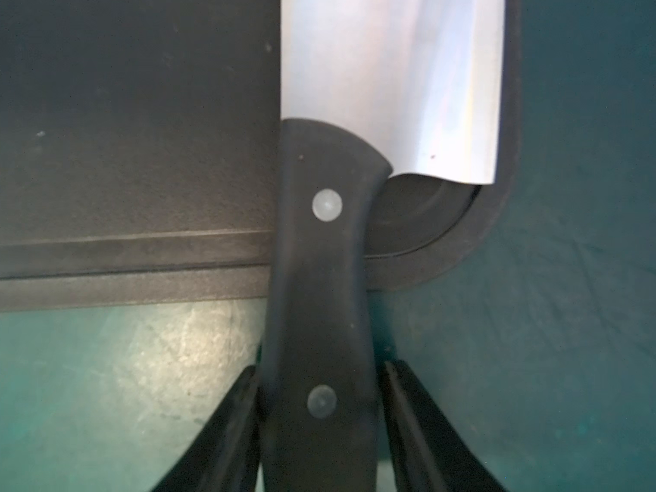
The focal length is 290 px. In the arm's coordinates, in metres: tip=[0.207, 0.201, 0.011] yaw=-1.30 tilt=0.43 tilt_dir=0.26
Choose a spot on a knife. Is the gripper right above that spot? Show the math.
Knife: pixel (393, 63)
Spot straight below the gripper: (318, 390)
Offset right in the image ≈ 0.022 m
Offset up in the image ≈ 0.098 m
Image right, in the arm's axes = (cos(yaw), sin(yaw)) = (cos(-1.30), sin(-1.30)) = (0.267, -0.964)
Image up, in the arm's axes = (-sin(yaw), cos(yaw)) = (0.964, 0.267)
Move = offset right × image right + offset up × image up = 0.022 × (0.267, -0.964) + 0.098 × (0.964, 0.267) = (0.100, 0.005) m
New position = tip + move = (0.207, 0.201) + (0.100, 0.005) = (0.307, 0.206) m
Length of the move = √(0.100² + 0.005²) = 0.100 m
Lined up (within 0.02 m)? 0.100 ≥ 0.02, so no
